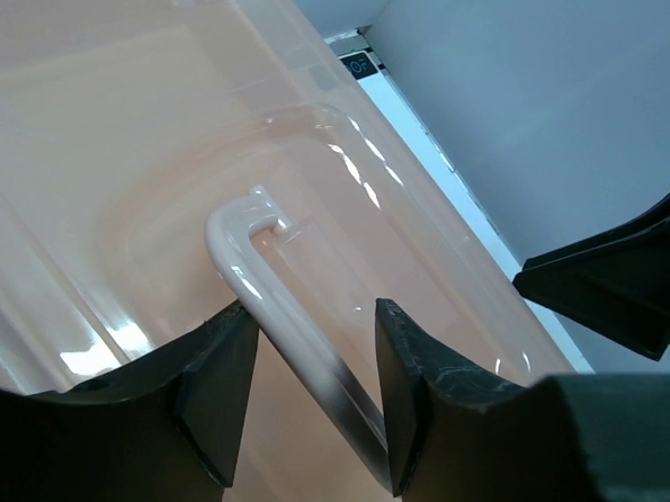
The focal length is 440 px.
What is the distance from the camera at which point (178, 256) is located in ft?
0.74

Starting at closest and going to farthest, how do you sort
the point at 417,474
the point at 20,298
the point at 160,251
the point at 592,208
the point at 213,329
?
1. the point at 417,474
2. the point at 213,329
3. the point at 20,298
4. the point at 160,251
5. the point at 592,208

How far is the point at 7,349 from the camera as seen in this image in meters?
0.18

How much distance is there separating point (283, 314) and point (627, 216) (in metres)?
0.53

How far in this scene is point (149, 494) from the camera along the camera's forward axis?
68 millimetres

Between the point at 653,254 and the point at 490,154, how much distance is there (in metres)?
0.40

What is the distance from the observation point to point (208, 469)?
95mm

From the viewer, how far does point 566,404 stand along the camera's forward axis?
0.115ft

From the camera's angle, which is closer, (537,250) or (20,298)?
(20,298)

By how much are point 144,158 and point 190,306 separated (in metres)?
0.09

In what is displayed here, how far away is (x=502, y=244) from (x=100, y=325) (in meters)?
0.51

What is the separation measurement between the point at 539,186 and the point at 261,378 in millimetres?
484

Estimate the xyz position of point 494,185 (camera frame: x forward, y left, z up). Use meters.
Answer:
(0.608, -0.219, 0.090)

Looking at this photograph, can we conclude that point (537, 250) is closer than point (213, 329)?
No

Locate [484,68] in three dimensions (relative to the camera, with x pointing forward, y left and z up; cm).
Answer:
(55.0, -18.5, 22.6)

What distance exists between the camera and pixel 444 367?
0.284 ft

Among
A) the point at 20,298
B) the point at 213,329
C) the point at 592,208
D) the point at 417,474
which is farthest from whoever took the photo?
the point at 592,208

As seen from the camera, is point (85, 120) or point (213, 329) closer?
point (213, 329)

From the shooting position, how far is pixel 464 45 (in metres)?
0.55

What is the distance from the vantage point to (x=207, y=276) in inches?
9.06

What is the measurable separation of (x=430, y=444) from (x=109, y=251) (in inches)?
7.49

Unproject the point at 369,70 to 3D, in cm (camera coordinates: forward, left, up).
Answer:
(57.7, -4.5, 23.4)

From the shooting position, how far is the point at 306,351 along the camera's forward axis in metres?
0.13
